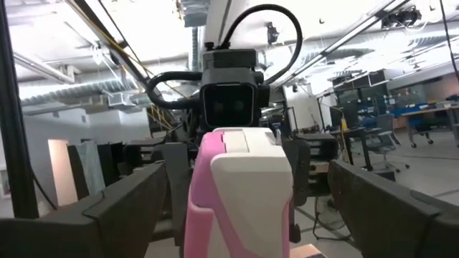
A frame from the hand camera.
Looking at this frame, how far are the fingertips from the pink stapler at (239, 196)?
approx. 0.015 m
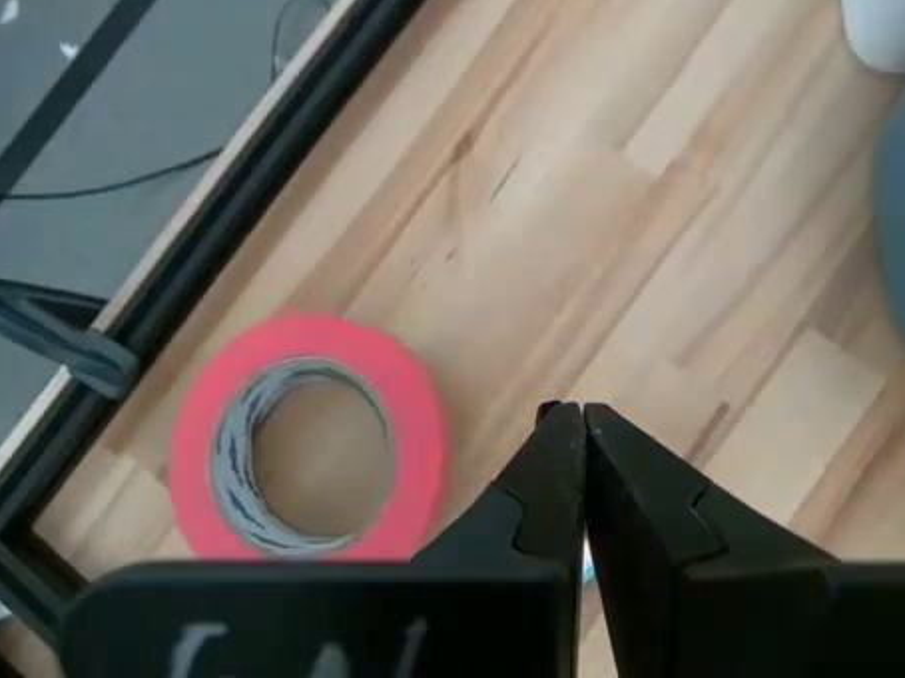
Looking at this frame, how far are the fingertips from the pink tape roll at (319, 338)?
approx. 0.188 m
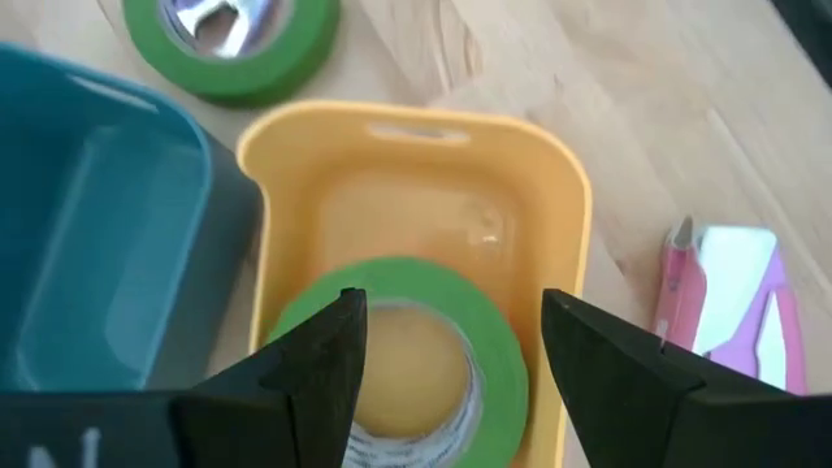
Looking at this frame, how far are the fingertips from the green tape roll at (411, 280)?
approx. 0.071 m
